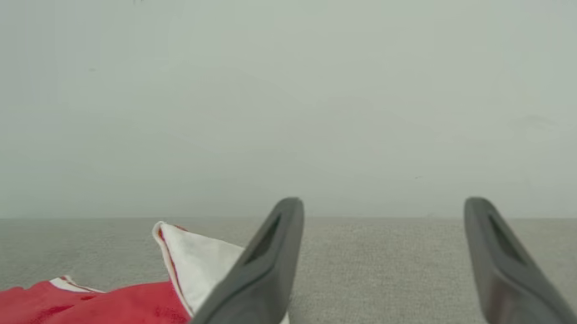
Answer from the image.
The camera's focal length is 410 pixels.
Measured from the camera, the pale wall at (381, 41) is 543mm away.
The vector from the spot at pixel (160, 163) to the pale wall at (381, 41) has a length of 400mm.
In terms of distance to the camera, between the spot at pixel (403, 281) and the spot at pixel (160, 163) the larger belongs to the spot at pixel (160, 163).
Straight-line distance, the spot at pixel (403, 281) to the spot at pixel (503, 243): 258mm.
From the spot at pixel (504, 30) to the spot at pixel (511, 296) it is 524mm.
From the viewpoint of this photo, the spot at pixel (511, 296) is 68mm away.
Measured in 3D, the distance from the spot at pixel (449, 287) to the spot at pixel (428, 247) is 68mm.
